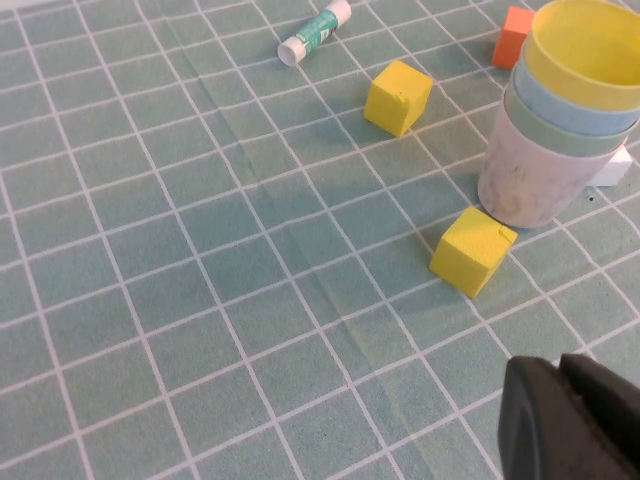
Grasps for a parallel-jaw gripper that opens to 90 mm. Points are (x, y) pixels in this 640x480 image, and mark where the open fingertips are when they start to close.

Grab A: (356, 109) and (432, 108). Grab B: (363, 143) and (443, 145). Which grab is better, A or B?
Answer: A

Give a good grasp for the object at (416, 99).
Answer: [[365, 93], [428, 126]]

